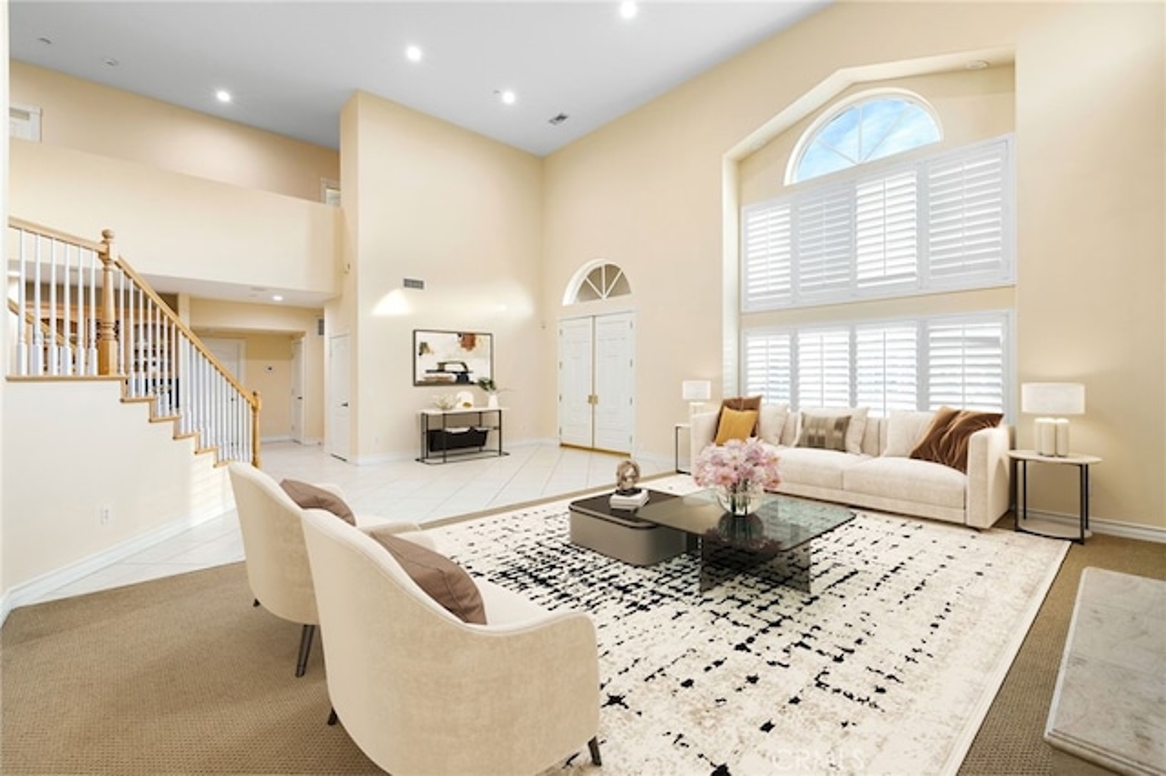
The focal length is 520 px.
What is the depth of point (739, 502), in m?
3.180
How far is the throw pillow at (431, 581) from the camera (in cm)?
139.2
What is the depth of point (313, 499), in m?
2.377
